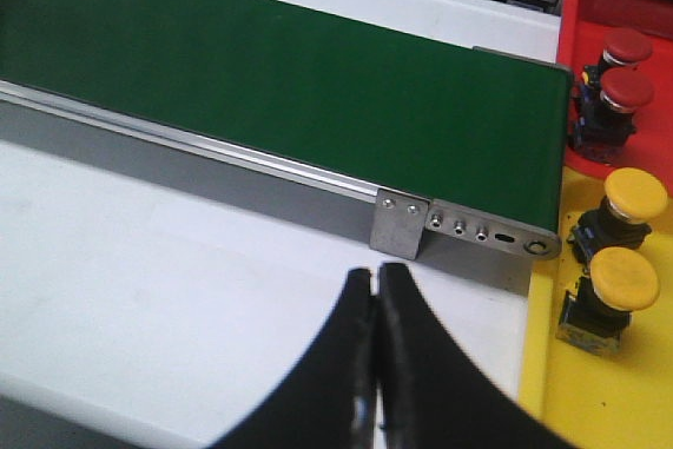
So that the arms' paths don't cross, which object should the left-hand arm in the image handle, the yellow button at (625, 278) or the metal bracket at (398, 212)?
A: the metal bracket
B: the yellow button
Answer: A: the metal bracket
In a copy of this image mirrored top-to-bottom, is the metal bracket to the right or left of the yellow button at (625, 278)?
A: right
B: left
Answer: B: left
